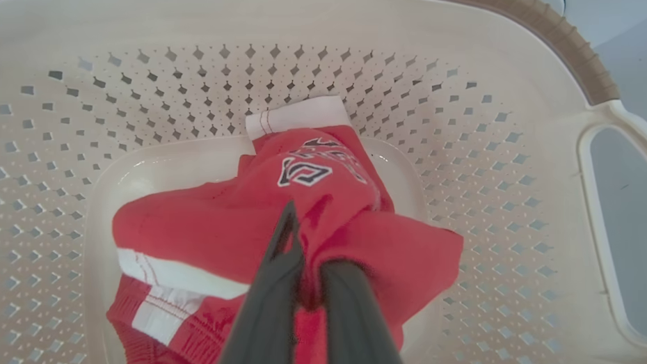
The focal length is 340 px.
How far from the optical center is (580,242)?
0.542ft

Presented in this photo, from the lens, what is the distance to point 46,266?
0.188 metres

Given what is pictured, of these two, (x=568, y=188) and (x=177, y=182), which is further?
(x=177, y=182)

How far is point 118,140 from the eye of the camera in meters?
0.226

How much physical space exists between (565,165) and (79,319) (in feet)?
0.953

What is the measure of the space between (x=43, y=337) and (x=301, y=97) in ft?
0.684

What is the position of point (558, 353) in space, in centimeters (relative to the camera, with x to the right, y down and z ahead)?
(11.5, 8.4, 16.6)

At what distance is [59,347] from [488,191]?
0.871ft

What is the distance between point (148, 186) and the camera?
234 mm

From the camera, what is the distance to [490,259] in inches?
8.11

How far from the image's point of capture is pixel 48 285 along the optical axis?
18.8 centimetres

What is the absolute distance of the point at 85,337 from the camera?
20.0 cm

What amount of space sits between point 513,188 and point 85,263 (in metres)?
0.270

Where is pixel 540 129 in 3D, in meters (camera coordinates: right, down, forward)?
(0.113, -0.027, 0.178)

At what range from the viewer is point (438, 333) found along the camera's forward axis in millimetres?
228

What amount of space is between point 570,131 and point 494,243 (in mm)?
74

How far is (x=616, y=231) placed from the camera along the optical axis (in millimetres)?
371

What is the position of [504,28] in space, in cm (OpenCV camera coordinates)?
(8.6, -7.3, 16.0)

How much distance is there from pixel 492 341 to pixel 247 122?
0.209m

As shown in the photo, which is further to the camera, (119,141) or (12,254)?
(119,141)
